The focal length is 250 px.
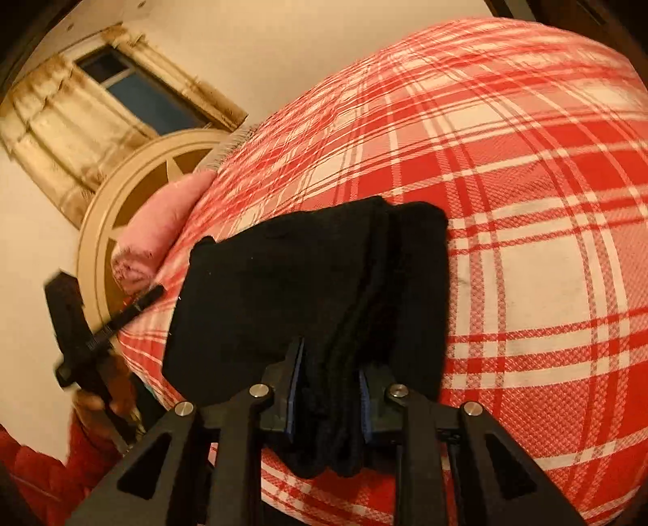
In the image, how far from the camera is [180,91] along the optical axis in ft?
4.07

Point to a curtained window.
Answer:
(134,93)

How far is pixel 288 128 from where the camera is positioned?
61.1 centimetres

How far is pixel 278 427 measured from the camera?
0.208 ft

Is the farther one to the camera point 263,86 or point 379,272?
point 263,86

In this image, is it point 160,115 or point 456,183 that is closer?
point 456,183

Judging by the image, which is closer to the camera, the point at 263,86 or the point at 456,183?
the point at 456,183

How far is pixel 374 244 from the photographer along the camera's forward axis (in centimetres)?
12.0

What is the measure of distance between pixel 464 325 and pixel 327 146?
0.941 ft

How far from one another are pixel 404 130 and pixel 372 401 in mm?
222

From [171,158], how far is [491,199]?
1692mm

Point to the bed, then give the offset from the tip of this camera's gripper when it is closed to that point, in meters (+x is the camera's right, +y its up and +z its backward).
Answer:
[527,243], offset (0.091, 0.053, 0.044)

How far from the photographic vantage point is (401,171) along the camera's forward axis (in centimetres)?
16.4

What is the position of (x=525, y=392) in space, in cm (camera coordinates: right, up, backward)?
(7.3, -4.2, -6.2)

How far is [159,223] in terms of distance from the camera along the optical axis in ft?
2.41

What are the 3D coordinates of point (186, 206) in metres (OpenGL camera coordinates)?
(-0.550, 0.287, -0.846)

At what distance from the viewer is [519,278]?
0.08 m

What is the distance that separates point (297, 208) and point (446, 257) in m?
0.17

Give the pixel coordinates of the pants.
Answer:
(304, 283)

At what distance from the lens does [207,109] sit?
141.6cm
